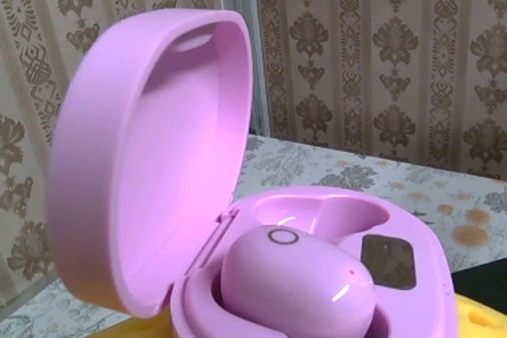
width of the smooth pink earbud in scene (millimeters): 14
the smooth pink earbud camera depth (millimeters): 70
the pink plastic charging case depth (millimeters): 84
